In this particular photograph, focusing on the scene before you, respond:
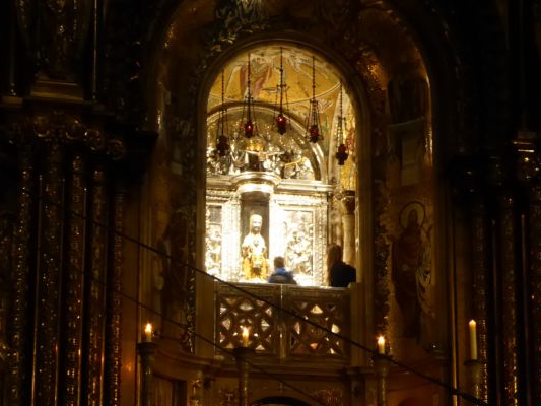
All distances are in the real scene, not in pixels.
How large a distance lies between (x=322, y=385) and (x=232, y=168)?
13.6ft

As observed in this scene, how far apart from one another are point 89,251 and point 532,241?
432 cm

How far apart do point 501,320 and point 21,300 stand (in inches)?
187

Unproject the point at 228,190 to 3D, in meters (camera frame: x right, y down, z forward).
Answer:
(-0.52, -0.16, 20.55)

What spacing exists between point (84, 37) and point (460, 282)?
4536 millimetres

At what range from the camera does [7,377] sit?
14484 mm

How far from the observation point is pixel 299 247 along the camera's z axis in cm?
2073

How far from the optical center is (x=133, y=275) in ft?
51.8

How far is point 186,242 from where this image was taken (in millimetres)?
16865

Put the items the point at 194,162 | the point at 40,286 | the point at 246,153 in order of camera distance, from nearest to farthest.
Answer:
1. the point at 40,286
2. the point at 194,162
3. the point at 246,153

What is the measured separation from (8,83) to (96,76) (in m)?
0.82

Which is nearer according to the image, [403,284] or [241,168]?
[403,284]

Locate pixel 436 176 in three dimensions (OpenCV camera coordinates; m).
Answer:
(1.72, -0.28, 17.10)

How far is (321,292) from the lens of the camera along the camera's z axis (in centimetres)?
1775

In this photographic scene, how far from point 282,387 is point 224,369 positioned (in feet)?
2.28

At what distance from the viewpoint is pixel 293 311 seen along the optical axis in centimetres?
1756

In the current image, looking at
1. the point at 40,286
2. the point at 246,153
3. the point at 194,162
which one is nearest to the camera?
the point at 40,286

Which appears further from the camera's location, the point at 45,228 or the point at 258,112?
the point at 258,112

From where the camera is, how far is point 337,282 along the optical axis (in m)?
18.2

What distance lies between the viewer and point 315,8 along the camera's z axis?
707 inches

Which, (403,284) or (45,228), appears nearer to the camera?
(45,228)

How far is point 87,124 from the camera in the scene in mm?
15105

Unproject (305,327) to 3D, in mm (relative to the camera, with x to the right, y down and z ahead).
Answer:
(367, 1321, 17592)
